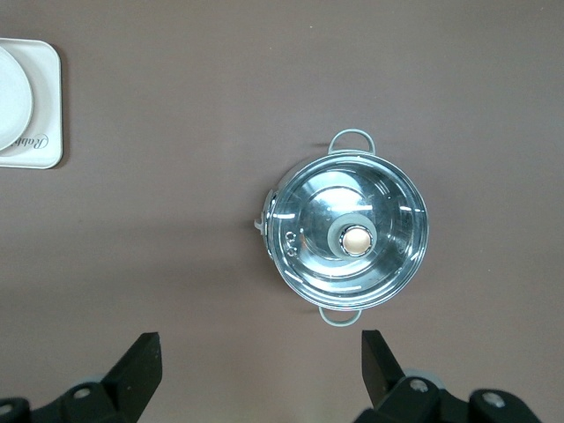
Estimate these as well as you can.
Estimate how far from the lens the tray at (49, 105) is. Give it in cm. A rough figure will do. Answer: ~60 cm
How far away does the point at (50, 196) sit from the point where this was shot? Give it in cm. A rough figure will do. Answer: ~63 cm
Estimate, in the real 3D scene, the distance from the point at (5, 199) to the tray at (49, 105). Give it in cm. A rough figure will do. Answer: ~19 cm
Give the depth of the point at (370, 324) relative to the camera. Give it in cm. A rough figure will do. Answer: ~67 cm
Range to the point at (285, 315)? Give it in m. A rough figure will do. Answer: ~0.66 m
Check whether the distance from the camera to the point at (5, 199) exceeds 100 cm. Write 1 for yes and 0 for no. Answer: 0
